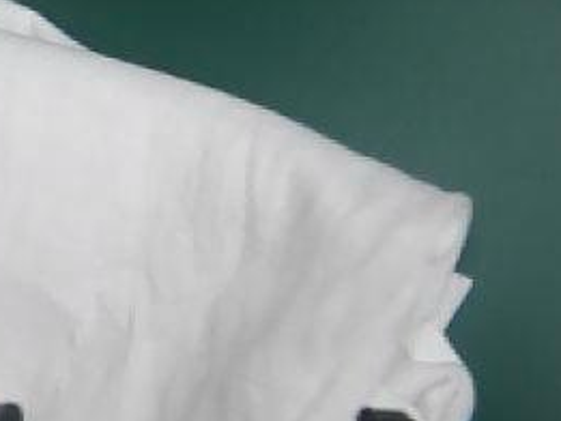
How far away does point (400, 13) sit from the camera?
0.22 meters

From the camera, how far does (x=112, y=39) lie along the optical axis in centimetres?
23.2

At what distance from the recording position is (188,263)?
0.728ft

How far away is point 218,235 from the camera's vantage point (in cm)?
22.1

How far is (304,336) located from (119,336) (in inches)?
1.57

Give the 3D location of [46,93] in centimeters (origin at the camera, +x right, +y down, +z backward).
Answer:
(-5.1, -2.6, -23.0)

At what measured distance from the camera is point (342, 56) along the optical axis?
0.22 meters

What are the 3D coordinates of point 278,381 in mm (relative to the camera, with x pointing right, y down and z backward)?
(-1, 33, -208)

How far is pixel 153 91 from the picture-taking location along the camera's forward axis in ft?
0.74

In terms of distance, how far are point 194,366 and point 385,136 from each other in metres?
0.06

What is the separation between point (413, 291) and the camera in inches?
8.29

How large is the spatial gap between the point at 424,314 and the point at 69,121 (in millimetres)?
85

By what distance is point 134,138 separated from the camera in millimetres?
226

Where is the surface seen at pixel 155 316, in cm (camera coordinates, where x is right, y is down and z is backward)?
(-2.6, 2.2, -22.1)

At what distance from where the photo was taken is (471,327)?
0.699 ft

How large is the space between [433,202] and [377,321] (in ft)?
0.09

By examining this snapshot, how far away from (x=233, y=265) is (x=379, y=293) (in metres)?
0.03
